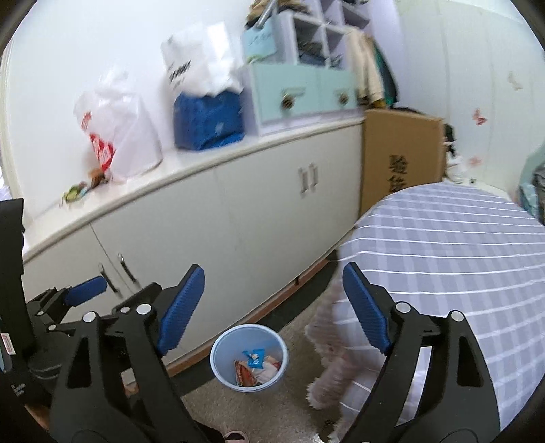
How far off is point column 310, row 186 from whoever took this picture? Give it in m. 0.892 m
Tell me the distance between the camera and the pale blue bin at column 249, row 356. Give it in m. 0.679 m
Does point column 266, row 175 sit beyond the 1 m mark from the camera? (Y/N) N
Not the pixel distance, the real one: how far is the cardboard box at column 399, row 157 from the blue pack at column 208, row 119? Give it in m. 0.939 m
Please verify whether the lens is less than 0.4 m from the striped cloth at column 450, row 245. (Y/N) Y
depth from camera for point column 183, row 134
Give it in m. 0.732 m
